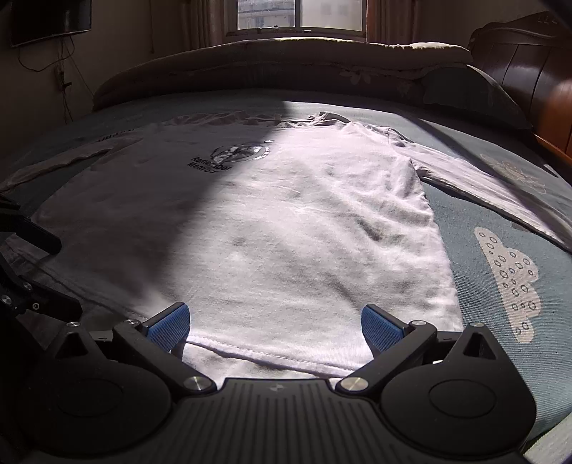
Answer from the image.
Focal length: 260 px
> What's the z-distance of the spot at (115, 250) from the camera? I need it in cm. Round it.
20 cm.
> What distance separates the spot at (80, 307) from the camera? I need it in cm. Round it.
14 cm.
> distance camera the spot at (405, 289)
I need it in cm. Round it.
16 cm.
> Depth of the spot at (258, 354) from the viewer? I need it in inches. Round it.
5 in.
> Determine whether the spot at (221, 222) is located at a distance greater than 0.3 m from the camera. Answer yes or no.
No.
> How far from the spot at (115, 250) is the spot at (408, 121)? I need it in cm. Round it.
64 cm.
